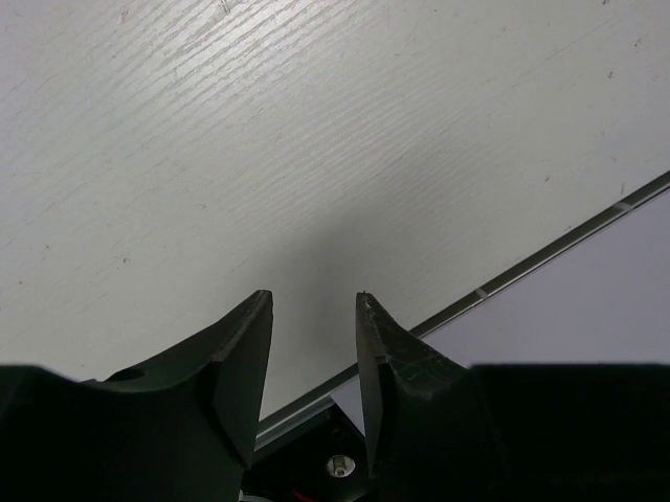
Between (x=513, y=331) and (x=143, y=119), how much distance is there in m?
0.245

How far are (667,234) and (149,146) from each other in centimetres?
29.9

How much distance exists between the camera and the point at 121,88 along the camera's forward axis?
7.99 inches

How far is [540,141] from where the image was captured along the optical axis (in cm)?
22.2

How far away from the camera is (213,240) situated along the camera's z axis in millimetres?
230

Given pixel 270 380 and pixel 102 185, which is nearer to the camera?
pixel 102 185

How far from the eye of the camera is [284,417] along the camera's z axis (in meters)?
0.270

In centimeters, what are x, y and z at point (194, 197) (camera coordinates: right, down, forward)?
(-7.2, -3.1, 22.2)

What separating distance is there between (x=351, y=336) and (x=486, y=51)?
6.83 inches

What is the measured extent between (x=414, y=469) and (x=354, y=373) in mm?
207

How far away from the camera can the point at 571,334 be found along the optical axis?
0.854 feet

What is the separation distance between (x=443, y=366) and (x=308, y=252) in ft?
0.526

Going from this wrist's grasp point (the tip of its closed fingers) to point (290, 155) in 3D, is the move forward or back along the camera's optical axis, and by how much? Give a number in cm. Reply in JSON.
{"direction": "forward", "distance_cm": 6.8}

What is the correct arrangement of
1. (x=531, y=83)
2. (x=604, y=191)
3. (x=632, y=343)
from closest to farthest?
(x=531, y=83), (x=604, y=191), (x=632, y=343)

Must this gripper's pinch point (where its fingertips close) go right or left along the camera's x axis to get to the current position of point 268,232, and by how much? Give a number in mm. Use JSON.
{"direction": "left", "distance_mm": 27}

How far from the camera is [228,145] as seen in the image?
0.704 ft

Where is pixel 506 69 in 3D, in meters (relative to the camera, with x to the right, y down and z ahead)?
(0.092, -0.096, 0.210)

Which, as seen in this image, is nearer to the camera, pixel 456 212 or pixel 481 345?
pixel 456 212

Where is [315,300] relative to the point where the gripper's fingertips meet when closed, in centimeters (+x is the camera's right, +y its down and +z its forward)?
(-0.1, 1.0, 9.6)

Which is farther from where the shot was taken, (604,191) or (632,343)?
(632,343)

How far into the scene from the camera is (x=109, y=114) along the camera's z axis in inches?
8.13

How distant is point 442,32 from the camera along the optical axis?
0.203 metres

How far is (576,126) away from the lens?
0.723ft

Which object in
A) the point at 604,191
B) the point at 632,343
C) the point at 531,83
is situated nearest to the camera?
the point at 531,83

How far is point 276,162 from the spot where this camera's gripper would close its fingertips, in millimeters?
98

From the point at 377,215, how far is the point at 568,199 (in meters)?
0.111

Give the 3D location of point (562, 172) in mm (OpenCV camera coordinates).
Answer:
(132, -46, 228)
